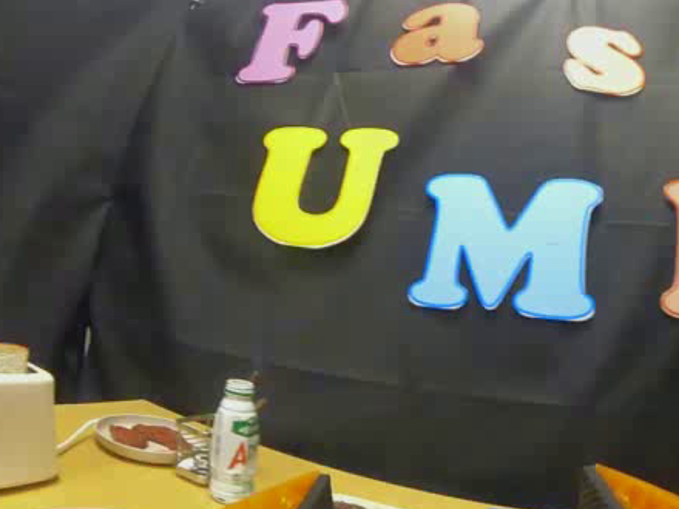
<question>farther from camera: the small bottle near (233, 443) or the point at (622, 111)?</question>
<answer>the point at (622, 111)</answer>
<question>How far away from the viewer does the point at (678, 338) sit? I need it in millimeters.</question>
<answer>approx. 657 mm</answer>
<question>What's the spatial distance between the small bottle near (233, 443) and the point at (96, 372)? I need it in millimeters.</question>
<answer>approx. 720 mm</answer>
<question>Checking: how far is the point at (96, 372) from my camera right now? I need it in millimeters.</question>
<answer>approx. 1122 mm</answer>
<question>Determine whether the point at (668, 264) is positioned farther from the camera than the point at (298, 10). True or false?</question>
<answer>false</answer>
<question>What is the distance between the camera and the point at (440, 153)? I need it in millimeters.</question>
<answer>approx. 912 mm</answer>
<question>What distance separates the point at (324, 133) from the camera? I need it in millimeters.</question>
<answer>approx. 1033 mm</answer>
